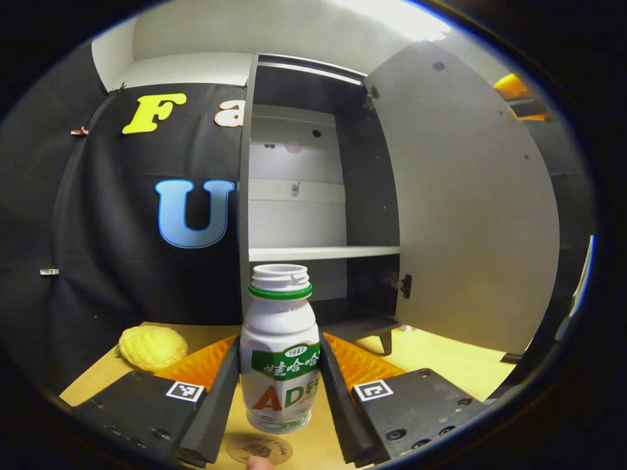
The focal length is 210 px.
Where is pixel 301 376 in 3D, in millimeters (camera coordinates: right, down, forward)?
(-3, 106, 109)

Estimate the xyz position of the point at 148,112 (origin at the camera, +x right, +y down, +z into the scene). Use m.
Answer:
(-0.730, -0.675, 0.579)

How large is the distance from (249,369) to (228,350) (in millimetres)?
21

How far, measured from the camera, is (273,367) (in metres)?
0.104

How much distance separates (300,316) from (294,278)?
1.08 inches

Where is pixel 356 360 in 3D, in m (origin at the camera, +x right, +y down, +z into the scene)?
(0.030, 0.086, 0.106)

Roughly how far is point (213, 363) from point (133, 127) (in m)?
1.086

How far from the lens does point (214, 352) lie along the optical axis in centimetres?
10.4

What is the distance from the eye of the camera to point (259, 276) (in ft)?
0.394

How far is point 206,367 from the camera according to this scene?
8.7 cm

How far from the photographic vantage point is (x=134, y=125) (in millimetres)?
556

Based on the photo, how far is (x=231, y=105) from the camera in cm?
73.8

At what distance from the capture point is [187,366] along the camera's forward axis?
0.083 metres

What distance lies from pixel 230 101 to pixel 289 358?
1078 mm

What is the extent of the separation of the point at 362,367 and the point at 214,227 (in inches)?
28.40

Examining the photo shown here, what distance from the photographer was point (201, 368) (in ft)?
0.279

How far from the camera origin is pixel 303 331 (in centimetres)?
11.4

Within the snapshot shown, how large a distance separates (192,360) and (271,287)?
0.246 feet
